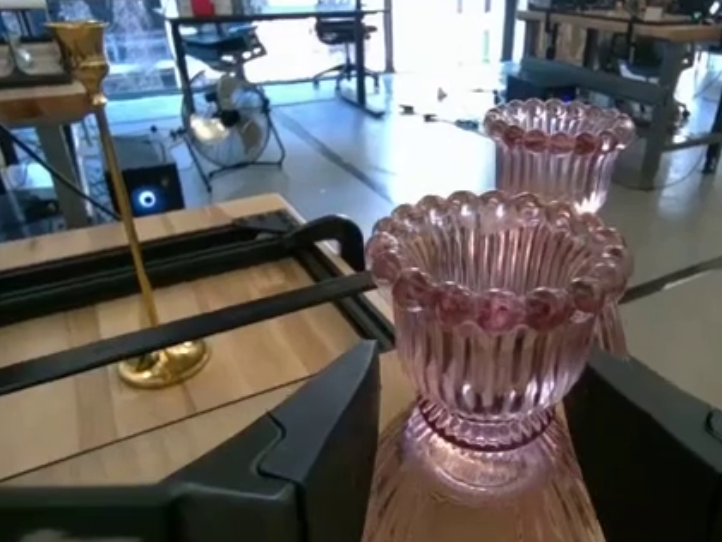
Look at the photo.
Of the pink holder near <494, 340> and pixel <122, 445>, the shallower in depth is the pink holder near <494, 340>.
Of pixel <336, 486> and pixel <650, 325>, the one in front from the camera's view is pixel <336, 486>.
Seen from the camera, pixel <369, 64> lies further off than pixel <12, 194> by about 2.4 m.
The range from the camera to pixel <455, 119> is 4.0 m.
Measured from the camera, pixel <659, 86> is 2.7 m away.
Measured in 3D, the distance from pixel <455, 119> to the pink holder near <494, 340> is 4.2 m.
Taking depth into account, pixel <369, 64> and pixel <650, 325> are 3.8 m apart.
